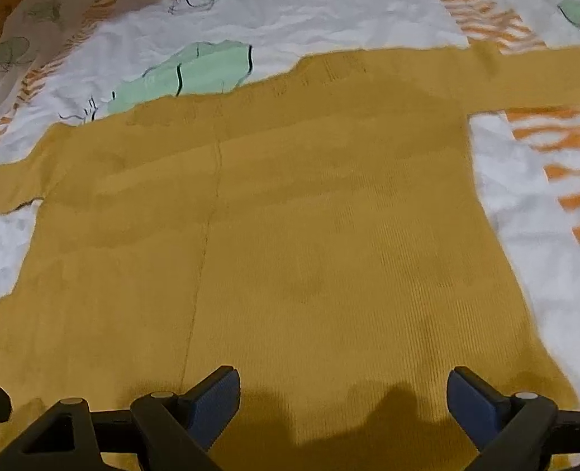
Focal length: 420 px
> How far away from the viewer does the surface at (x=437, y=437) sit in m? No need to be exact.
Roughly 0.16 m
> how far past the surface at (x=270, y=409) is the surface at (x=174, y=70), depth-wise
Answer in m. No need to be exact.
Roughly 0.32 m
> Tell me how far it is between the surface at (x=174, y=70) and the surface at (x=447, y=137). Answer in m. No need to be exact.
Roughly 0.37 m
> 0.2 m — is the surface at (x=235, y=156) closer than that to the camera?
No
